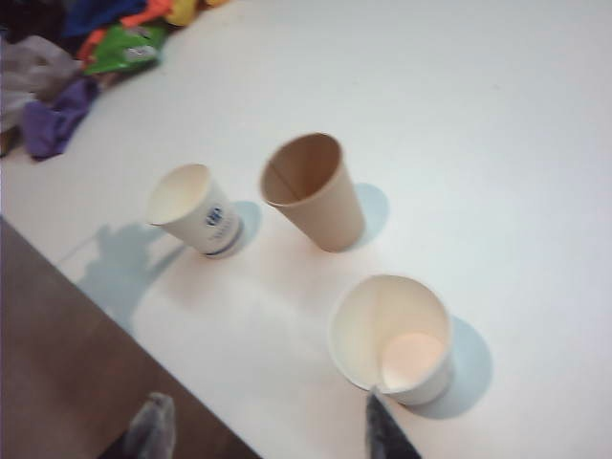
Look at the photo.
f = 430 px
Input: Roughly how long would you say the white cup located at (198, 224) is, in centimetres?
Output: about 9.5 cm
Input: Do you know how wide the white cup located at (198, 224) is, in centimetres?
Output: about 6.3 cm
